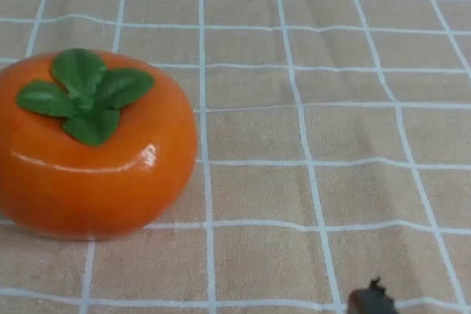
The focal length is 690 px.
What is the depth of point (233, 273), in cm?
27.1
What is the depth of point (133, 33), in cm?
39.5
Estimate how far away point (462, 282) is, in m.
0.271
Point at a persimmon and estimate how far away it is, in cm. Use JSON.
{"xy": [82, 125], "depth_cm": 24.9}
